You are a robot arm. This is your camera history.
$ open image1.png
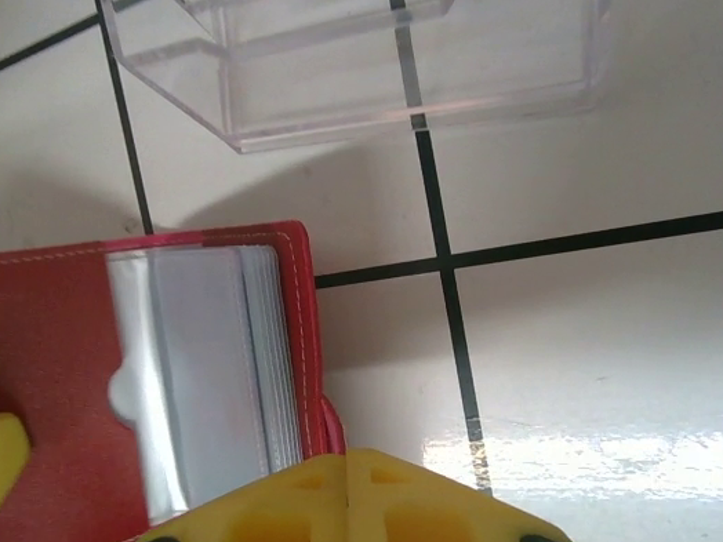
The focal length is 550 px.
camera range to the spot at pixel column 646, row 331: 5.3 inches
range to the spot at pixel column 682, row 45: 4.9 inches
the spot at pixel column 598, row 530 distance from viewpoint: 5.7 inches
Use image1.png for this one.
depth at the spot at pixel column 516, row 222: 5.6 inches
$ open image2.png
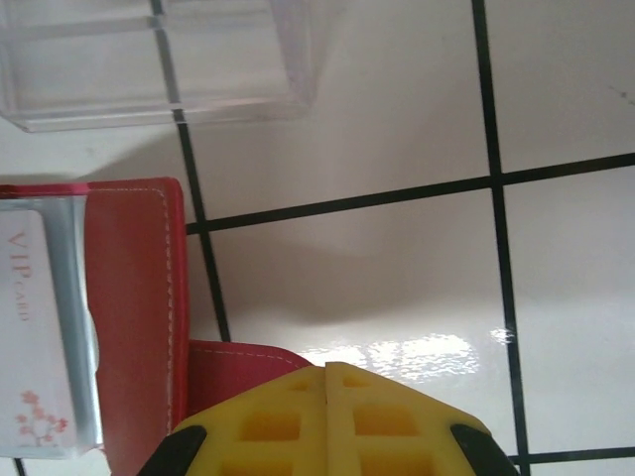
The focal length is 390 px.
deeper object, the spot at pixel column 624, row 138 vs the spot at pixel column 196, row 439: The spot at pixel column 624, row 138
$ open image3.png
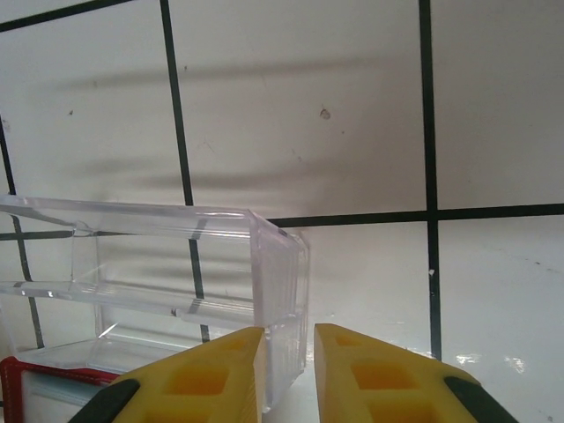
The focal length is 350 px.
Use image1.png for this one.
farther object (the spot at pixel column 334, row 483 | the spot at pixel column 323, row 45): The spot at pixel column 323, row 45
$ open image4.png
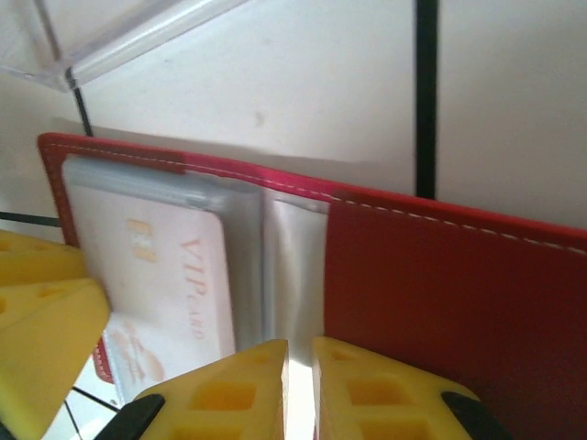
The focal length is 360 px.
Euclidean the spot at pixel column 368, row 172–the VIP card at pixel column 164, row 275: 2.4 inches
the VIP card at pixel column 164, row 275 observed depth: 3.8 inches
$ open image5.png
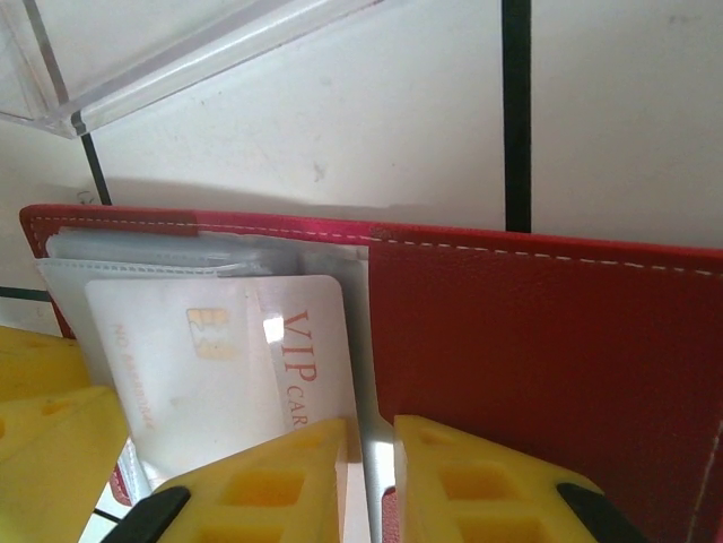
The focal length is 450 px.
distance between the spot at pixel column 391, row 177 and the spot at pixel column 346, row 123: 0.5 inches
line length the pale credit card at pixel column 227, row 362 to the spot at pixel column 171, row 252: 1.0 inches
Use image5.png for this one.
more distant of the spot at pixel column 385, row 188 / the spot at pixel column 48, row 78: The spot at pixel column 48, row 78
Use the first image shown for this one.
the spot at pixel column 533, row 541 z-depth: 2.4 inches
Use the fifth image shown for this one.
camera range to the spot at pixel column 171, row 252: 3.6 inches
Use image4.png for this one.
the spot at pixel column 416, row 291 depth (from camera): 2.8 inches
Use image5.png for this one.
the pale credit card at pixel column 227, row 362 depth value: 3.7 inches
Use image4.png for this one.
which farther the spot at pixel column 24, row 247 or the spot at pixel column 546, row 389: The spot at pixel column 24, row 247
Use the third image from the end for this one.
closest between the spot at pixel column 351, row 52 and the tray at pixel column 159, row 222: The spot at pixel column 351, row 52
